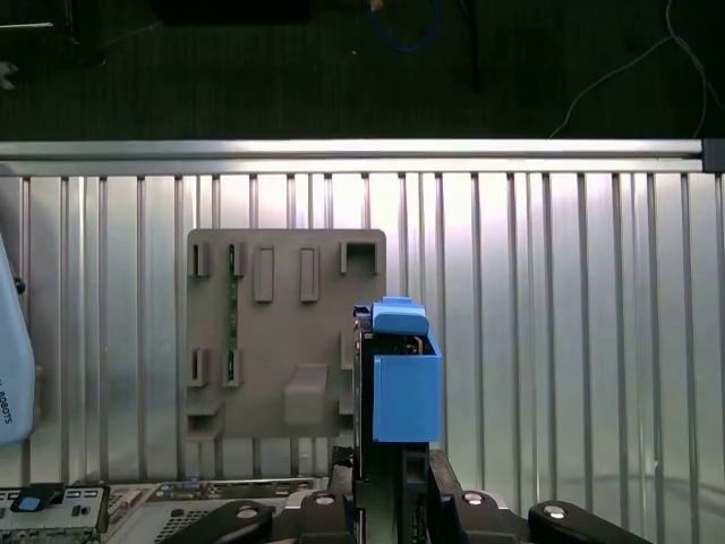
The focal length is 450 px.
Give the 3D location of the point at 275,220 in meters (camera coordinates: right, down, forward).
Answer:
(-0.092, -0.060, 0.474)

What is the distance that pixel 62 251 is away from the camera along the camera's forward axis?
1.526 ft

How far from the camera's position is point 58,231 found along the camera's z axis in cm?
46.3

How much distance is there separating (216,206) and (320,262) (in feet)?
0.411

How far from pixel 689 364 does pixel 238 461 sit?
1.651 feet

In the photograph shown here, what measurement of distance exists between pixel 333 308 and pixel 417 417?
0.343 m

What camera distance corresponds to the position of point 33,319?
46.2 cm

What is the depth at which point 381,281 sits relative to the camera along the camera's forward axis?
18.59 inches

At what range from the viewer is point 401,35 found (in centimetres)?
129.0

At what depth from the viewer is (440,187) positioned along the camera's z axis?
48.6 cm

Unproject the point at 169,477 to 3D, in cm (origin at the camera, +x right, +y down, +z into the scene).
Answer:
(-20.3, 21.0, 46.6)

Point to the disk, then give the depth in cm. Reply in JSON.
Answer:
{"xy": [404, 387], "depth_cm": 12.6}

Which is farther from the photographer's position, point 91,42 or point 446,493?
point 91,42

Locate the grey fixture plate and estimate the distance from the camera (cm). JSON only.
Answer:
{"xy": [273, 329], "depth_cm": 46.4}

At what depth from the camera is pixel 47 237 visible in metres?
0.463

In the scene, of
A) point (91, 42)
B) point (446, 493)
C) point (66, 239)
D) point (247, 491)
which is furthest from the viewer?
point (91, 42)

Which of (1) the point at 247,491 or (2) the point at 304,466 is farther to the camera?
(2) the point at 304,466

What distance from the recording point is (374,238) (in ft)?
1.543

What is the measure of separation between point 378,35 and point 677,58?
2.983 feet
